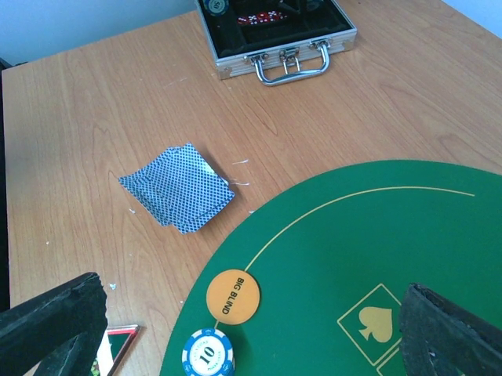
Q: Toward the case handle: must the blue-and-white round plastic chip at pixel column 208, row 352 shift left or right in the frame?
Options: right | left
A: right
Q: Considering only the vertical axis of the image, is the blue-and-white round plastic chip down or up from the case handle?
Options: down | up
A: down
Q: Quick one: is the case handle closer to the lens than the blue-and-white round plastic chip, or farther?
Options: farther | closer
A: farther
